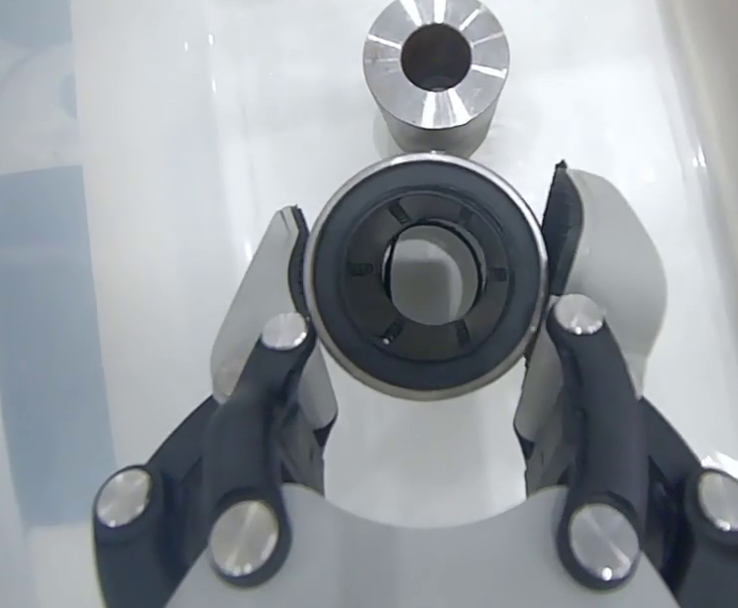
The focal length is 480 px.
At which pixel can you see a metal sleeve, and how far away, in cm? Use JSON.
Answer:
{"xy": [437, 120], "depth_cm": 11.1}

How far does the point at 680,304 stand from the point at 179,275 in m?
0.173

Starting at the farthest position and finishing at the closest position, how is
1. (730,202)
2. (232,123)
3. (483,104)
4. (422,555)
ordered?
(232,123) > (730,202) > (483,104) > (422,555)

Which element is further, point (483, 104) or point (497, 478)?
point (497, 478)

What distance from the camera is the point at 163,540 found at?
7.4cm

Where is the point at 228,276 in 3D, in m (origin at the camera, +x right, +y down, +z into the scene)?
(-0.050, -0.010, 0.177)

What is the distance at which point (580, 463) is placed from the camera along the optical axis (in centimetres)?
6.7

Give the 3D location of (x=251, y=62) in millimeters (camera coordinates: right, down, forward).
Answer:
(-45, -88, 169)

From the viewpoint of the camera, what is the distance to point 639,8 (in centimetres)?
14.1

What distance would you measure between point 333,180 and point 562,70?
0.092m

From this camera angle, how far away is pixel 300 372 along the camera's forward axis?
0.088 metres

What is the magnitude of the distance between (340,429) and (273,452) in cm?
10.4

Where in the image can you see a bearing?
(343, 292)

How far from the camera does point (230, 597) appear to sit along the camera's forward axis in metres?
0.062

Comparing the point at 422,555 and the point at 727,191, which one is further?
the point at 727,191

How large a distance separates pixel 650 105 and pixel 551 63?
3.9 cm

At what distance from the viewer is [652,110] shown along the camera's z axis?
145mm

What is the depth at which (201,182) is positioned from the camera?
0.174 meters

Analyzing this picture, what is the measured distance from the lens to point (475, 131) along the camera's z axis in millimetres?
124
